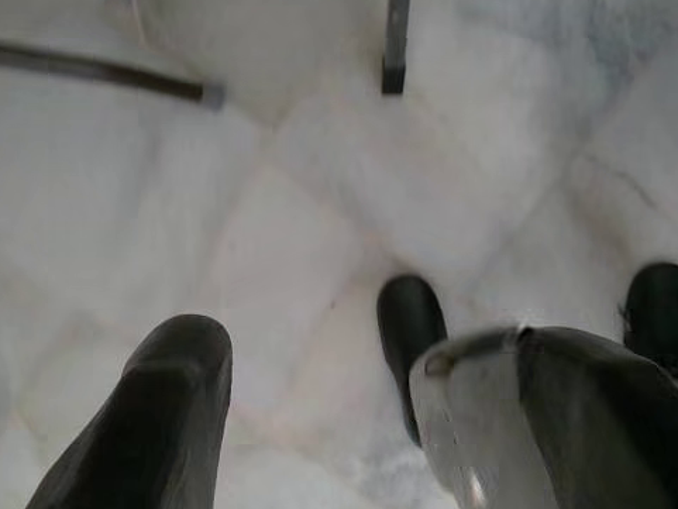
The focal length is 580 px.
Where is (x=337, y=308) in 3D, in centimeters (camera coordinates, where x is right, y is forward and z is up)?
(-0.1, 63.2, -5.9)

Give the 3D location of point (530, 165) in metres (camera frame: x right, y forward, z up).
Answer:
(0.207, 0.628, 0.095)

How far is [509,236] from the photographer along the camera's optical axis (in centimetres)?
63.1

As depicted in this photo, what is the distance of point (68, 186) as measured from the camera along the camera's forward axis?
630 millimetres

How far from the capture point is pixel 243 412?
0.64m

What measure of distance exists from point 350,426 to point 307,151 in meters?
0.31

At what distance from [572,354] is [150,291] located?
0.60 m

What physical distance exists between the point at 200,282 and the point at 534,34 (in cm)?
44.6

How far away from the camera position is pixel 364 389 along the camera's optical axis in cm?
63.3

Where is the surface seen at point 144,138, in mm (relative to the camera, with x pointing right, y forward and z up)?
(-211, 627, 125)

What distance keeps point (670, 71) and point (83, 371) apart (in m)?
0.72

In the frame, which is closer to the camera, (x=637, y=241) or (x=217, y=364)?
(x=217, y=364)

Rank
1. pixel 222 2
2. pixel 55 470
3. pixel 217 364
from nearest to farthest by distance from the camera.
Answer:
pixel 55 470 → pixel 217 364 → pixel 222 2

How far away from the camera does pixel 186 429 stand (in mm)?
66

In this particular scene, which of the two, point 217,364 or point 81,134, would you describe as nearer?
point 217,364

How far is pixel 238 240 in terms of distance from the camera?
0.63m

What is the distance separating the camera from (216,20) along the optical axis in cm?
61.9

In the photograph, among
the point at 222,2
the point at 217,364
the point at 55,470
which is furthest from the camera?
the point at 222,2

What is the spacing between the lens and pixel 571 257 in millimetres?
632

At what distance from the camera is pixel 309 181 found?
628 millimetres

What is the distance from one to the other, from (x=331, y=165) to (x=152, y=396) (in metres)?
0.57

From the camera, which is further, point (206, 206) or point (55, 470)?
point (206, 206)

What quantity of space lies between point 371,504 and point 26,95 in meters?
0.59
